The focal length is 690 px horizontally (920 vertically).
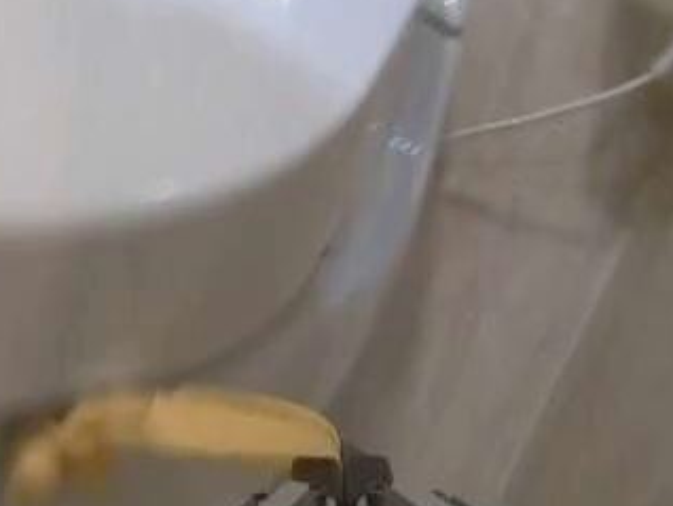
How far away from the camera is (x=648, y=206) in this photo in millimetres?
720

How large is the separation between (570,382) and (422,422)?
16.5 cm

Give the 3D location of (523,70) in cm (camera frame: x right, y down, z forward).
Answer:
(20.1, -14.7, 74.1)

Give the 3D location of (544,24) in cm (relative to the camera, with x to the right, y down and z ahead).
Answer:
(22.1, -18.3, 73.3)

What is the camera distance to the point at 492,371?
0.756 m

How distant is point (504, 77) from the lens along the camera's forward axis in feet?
2.445

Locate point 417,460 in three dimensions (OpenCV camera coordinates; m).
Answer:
(0.092, 0.178, 0.780)

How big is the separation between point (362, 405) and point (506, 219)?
22.6 cm

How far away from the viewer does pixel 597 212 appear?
2.372 ft

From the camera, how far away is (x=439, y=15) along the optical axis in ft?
1.890

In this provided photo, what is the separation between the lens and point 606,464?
0.709 metres

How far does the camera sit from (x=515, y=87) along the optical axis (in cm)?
74.4

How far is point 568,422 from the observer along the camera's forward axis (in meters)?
0.748

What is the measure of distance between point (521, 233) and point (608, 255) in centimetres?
9.0

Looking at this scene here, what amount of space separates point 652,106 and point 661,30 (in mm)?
60

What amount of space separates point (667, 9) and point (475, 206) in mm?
245

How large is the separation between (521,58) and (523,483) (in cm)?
35.1

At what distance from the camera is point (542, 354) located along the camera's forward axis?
0.745 m
